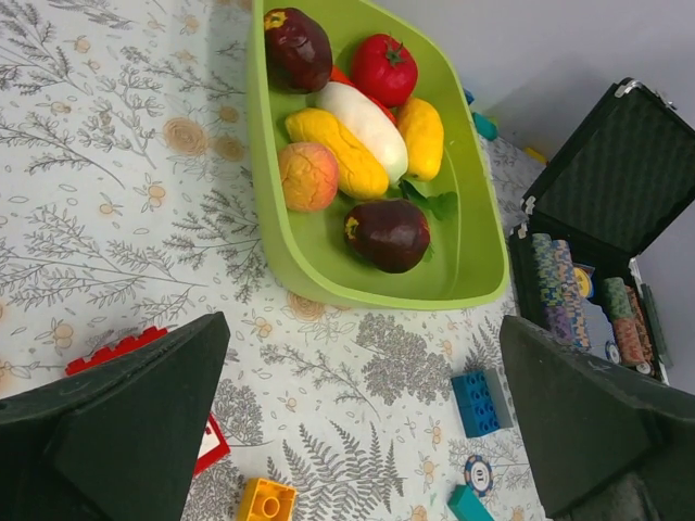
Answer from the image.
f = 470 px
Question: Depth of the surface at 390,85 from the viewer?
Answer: about 537 millimeters

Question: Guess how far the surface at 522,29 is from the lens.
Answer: about 603 millimeters

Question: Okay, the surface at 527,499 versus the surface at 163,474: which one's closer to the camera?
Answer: the surface at 163,474

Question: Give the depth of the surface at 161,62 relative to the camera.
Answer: about 437 millimeters

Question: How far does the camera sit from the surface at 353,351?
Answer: about 440 millimeters

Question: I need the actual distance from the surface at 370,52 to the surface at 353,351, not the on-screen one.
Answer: about 337 millimeters

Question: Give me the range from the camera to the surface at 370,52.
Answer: about 533 millimeters

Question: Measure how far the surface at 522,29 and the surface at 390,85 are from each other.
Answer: about 218 millimeters

